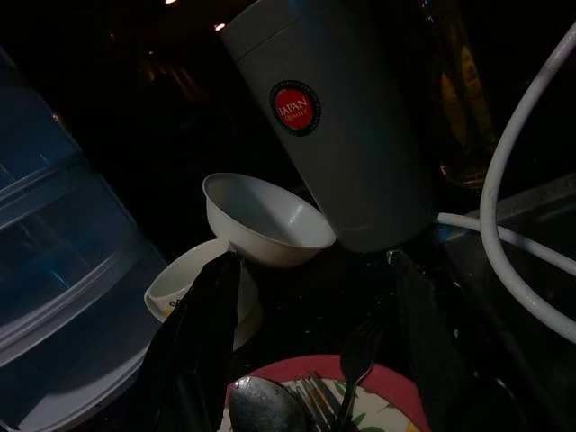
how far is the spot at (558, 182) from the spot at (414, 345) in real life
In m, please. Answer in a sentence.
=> Measured point to point, the spot at (414, 345) and the spot at (558, 182) are 0.339 metres apart.
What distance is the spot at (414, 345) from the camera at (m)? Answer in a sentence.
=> The range from the camera to the spot at (414, 345) is 0.087 metres.
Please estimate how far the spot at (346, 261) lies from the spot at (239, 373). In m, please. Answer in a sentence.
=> The segment joining the spot at (346, 261) and the spot at (239, 373) has a length of 0.147 metres.
